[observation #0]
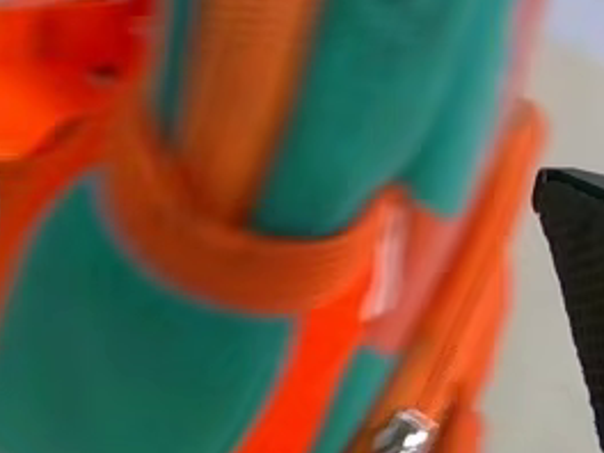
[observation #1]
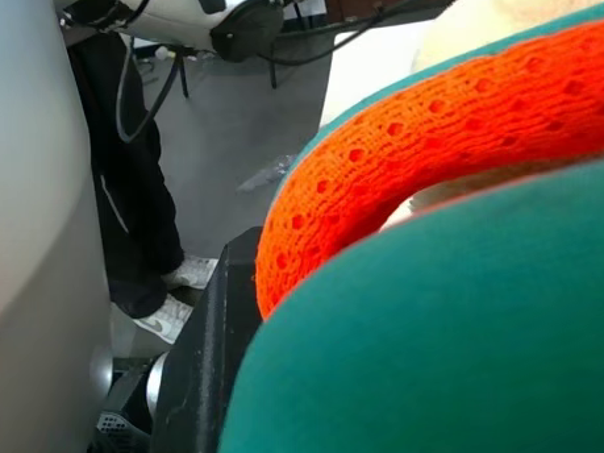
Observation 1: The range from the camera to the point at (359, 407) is 5 centimeters.
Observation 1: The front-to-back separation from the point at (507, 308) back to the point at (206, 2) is 32 centimeters.
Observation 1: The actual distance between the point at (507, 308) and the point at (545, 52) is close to 3 centimeters.
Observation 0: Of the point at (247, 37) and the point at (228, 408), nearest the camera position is the point at (247, 37).
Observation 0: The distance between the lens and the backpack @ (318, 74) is 11 centimeters.
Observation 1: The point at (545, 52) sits 6 centimeters from the camera.
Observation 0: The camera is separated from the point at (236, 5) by 10 centimeters.
